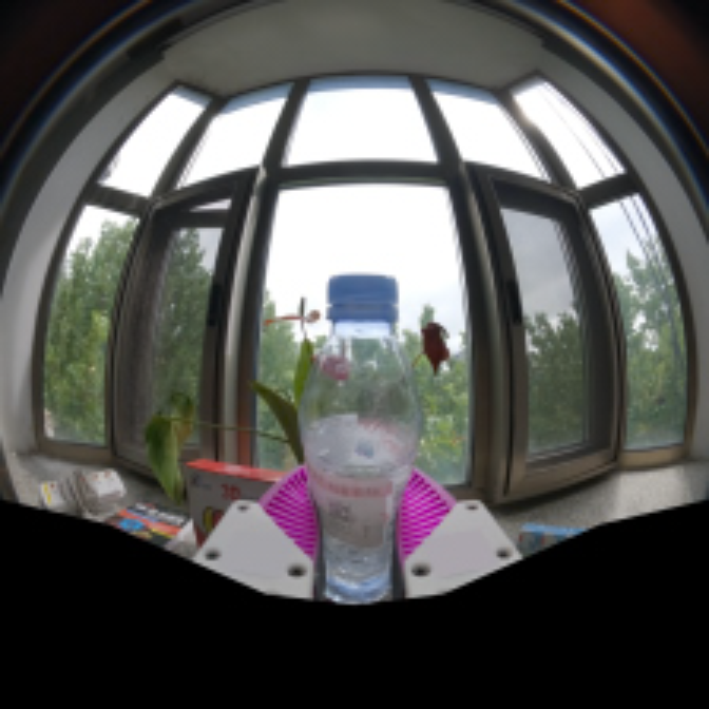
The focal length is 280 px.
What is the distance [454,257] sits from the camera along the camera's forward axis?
81.7 centimetres

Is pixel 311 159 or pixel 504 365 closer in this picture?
pixel 504 365

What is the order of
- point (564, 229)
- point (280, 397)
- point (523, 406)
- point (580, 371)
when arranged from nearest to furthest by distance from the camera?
point (280, 397) < point (523, 406) < point (580, 371) < point (564, 229)

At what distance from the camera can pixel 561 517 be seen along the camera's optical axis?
450 mm

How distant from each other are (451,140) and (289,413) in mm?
1215

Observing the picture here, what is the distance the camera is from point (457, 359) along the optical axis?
2.521ft

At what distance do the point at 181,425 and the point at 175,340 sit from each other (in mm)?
476

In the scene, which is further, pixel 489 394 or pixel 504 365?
pixel 489 394

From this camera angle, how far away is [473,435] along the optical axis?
0.71 m

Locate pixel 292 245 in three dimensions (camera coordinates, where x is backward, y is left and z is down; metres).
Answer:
(-0.852, 0.205, -0.358)

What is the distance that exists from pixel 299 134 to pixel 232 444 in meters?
1.30

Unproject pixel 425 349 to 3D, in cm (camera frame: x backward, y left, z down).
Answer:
(-40.9, -10.7, -0.6)

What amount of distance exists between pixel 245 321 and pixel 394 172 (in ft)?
2.43

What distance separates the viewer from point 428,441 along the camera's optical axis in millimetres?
740

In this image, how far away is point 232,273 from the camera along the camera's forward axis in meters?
0.72

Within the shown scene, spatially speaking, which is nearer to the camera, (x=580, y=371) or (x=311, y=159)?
(x=580, y=371)

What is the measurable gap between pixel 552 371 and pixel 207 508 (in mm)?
970

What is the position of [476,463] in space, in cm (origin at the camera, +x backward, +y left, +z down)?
(-68.9, -34.5, 31.3)

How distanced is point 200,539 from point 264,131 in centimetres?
161.3

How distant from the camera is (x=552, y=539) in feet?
0.96

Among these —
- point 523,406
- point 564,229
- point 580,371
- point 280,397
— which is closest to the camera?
point 280,397

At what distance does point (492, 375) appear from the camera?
0.70 m

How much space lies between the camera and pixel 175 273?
824 millimetres
